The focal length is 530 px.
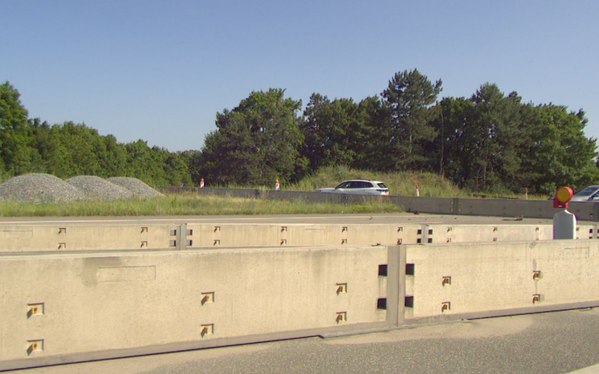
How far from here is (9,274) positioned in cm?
386

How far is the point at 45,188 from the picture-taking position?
21.7 meters

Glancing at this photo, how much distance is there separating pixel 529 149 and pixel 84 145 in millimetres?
54414

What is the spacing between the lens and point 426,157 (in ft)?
173

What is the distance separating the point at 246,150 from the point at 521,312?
4673 centimetres

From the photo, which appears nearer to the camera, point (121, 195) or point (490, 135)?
point (121, 195)

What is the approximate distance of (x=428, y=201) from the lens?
2934 centimetres

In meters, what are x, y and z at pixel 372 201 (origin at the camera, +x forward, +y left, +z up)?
(29.26, -3.73, -0.73)

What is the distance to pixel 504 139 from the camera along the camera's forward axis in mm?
63385

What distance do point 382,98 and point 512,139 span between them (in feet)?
41.6

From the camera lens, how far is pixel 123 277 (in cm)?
437

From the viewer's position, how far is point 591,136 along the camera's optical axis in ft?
198

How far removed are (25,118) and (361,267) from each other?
55.0 meters

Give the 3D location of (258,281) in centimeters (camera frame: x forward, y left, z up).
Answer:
(510, 41, -87)

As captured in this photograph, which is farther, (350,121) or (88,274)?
(350,121)

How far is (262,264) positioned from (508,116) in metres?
51.8

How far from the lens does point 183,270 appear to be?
4.67 meters

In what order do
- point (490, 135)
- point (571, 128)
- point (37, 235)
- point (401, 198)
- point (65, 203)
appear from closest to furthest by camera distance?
point (37, 235) → point (65, 203) → point (401, 198) → point (490, 135) → point (571, 128)

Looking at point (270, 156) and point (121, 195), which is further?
point (270, 156)

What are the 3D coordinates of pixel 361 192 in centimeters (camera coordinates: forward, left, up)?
(3070, -336, -27)

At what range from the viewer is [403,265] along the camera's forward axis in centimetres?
621

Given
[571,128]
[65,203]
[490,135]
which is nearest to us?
[65,203]

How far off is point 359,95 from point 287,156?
11290mm
